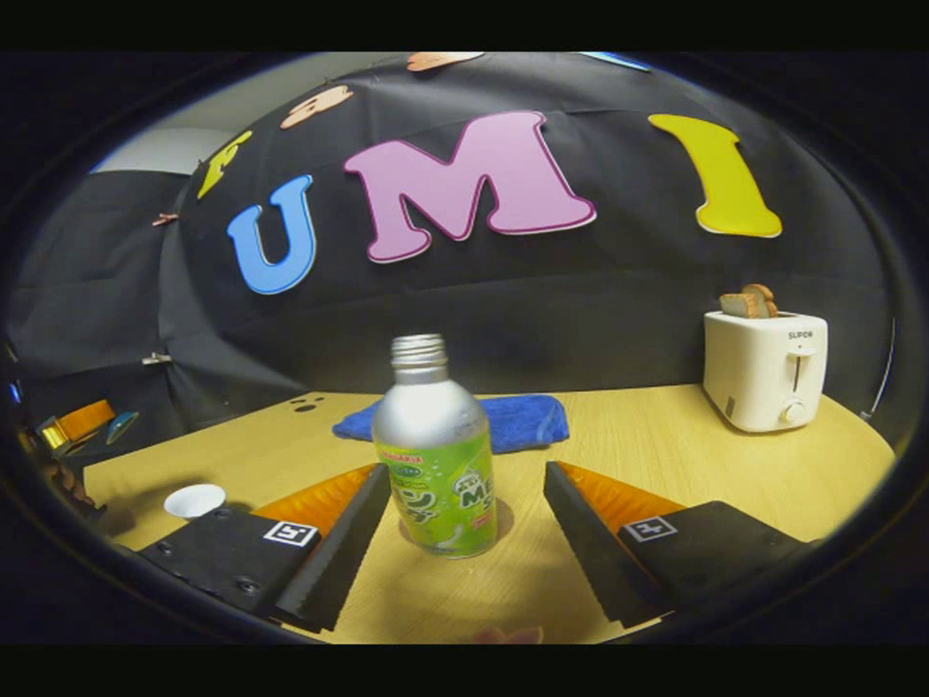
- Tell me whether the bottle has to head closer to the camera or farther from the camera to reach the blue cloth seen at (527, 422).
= farther
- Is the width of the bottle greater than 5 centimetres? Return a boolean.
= True
